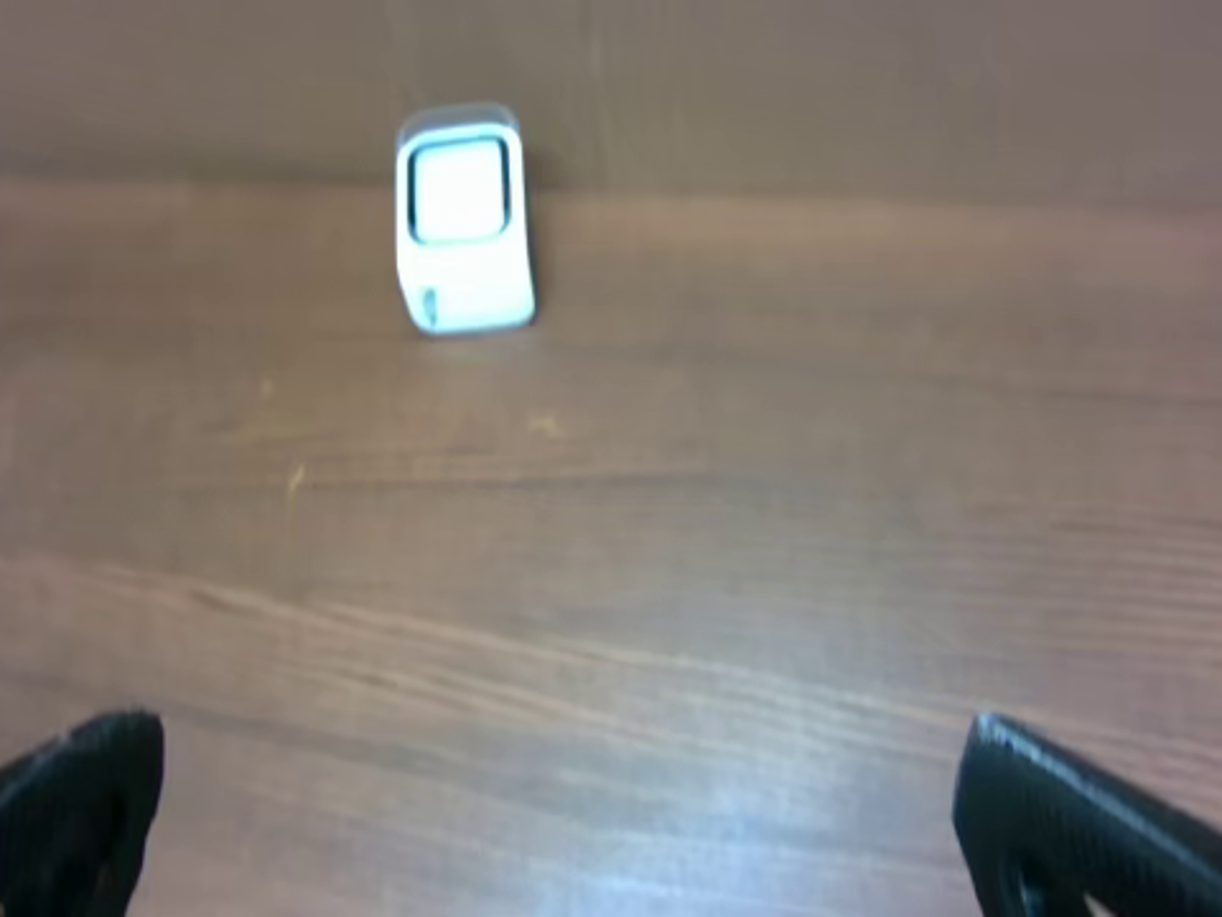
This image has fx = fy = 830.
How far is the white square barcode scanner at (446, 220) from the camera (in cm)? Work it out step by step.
True size ≈ 8.8 cm
Endpoints: (399, 224), (526, 214)
Size in pixels = √((526 - 399)² + (224 - 214)²) = 127 px
Distance from the camera = focal length · true size / size in pixels = 830 · 8.8 / 127 = 57.5 cm
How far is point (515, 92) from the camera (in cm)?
61.9
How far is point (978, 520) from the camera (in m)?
0.46
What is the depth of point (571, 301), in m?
0.60
